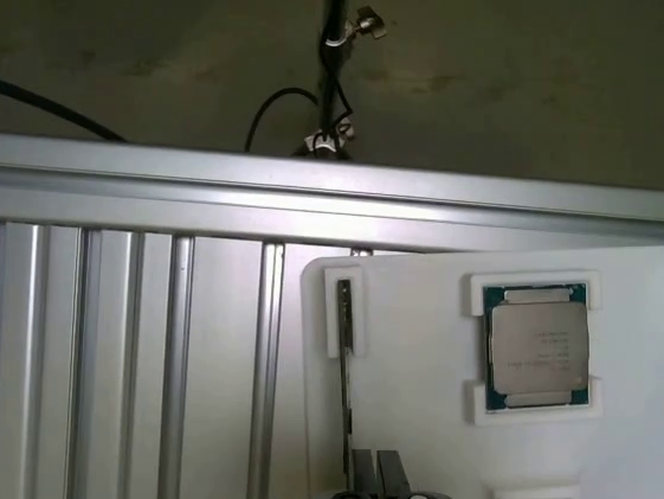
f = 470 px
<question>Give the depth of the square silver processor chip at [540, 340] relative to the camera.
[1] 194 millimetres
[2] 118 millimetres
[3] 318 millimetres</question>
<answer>1</answer>
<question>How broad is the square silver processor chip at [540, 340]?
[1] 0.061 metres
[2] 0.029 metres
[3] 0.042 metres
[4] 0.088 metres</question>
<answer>3</answer>
